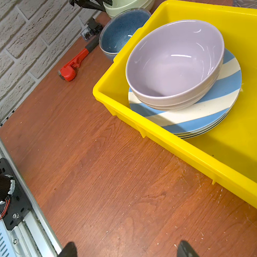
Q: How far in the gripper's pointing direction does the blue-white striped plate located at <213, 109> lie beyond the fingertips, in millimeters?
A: 228mm forward.
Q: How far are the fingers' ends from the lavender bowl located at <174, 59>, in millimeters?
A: approx 334mm
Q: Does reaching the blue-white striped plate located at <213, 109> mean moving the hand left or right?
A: That's right.
